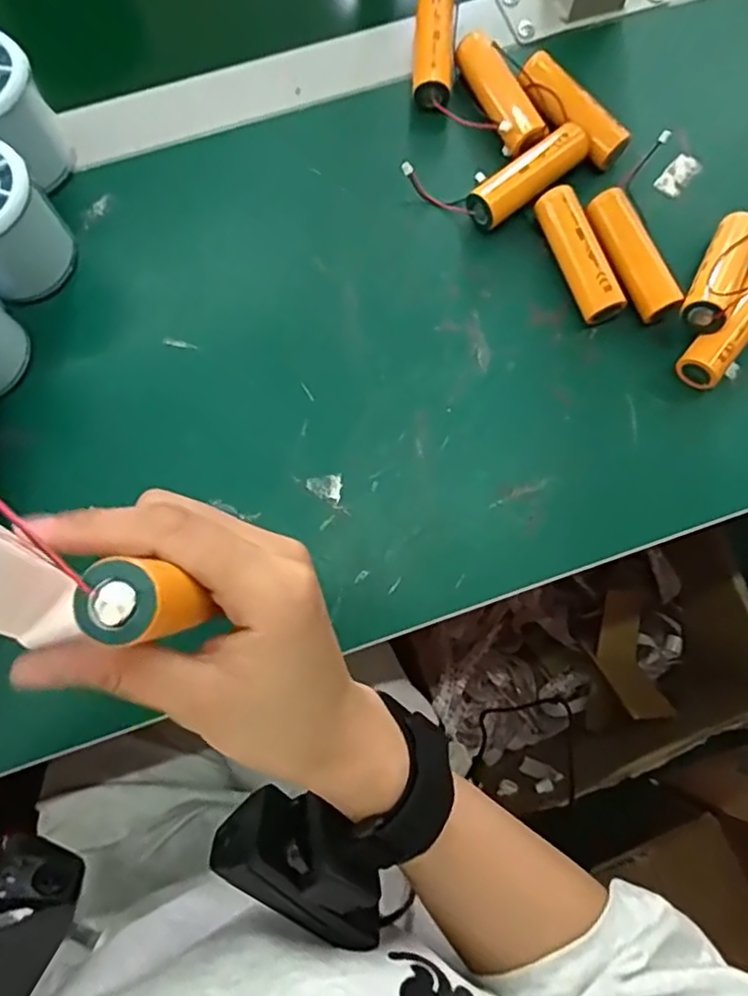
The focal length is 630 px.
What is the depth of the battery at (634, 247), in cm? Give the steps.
Edge pixels: (598, 194), (665, 313)
True size ≈ 7.3 cm
Apparent size = sqrt((665 - 598)^2 + (313 - 194)^2) = 137 px
Distance = focal length * true size / apparent size = 630 * 7.3 / 137 = 33.6 cm
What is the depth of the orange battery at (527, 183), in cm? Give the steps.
Edge pixels: (471, 217), (585, 134)
True size ≈ 7.8 cm
Apparent size = sqrt((585 - 471)^2 + (217 - 134)^2) = 141 px
Distance = focal length * true size / apparent size = 630 * 7.8 / 141 = 34.9 cm
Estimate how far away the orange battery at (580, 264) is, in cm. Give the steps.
Edge pixels: (549, 190), (610, 318)
True size ≈ 7.5 cm
Apparent size = sqrt((610 - 549)^2 + (318 - 190)^2) = 142 px
Distance = focal length * true size / apparent size = 630 * 7.5 / 142 = 33.3 cm
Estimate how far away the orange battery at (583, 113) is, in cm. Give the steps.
Edge pixels: (523, 64), (618, 155)
True size ≈ 7.4 cm
Apparent size = sqrt((618 - 523)^2 + (155 - 64)^2) = 132 px
Distance = focal length * true size / apparent size = 630 * 7.4 / 132 = 35.3 cm
